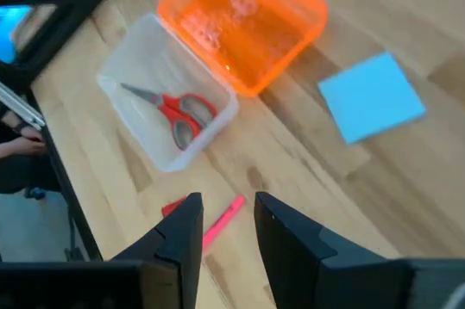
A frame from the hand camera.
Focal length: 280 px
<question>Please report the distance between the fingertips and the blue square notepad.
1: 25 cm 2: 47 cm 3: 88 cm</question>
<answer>1</answer>
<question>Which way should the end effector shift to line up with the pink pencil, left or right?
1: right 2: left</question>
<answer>1</answer>
